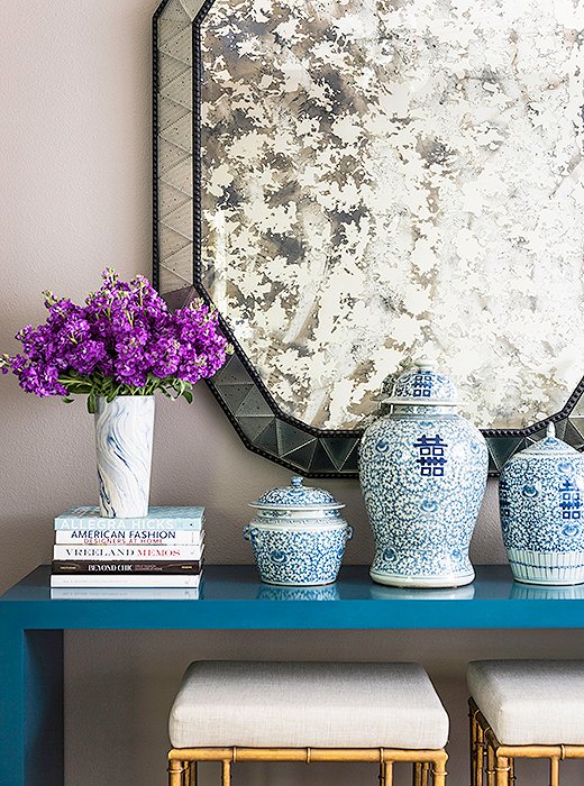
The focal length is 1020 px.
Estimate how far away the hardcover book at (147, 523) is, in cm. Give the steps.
Edges: (54, 518), (204, 518)
True span ≈ 28.6 cm
Span in pixels = 204 - 54 = 150 px
Distance = focal length × true span / span in pixels = 1020 × 28.6 / 150 = 194.5 cm
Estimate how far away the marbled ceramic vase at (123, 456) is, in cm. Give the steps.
Edges: (126, 395), (125, 518)
True span ≈ 23.9 cm
Span in pixels = √((126 - 125)² + (518 - 395)²) = 123 px
Distance = focal length × true span / span in pixels = 1020 × 23.9 / 123 = 198.2 cm
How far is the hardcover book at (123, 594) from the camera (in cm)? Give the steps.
Edges: (50, 593), (199, 593)
True span ≈ 27.7 cm
Span in pixels = 199 - 50 = 149 px
Distance = focal length × true span / span in pixels = 1020 × 27.7 / 149 = 189.6 cm
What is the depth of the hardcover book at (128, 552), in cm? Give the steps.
Edges: (53, 552), (203, 552)
True span ≈ 28.5 cm
Span in pixels = 203 - 53 = 150 px
Distance = focal length × true span / span in pixels = 1020 × 28.5 / 150 = 193.8 cm
